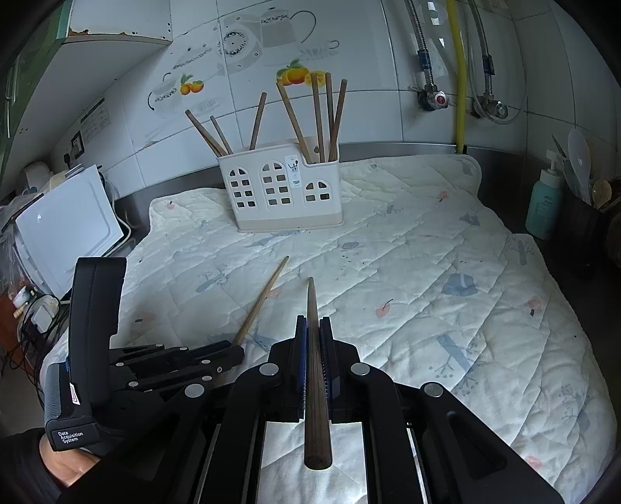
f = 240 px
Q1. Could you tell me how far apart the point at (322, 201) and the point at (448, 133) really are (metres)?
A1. 0.31 m.

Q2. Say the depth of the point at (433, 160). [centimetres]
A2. 38 cm.

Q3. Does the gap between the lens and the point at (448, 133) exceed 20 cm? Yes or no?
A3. Yes.

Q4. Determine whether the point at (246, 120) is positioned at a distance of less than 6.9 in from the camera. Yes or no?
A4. No.

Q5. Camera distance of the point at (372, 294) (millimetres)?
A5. 244 mm.

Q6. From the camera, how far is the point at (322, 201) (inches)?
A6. 14 in.

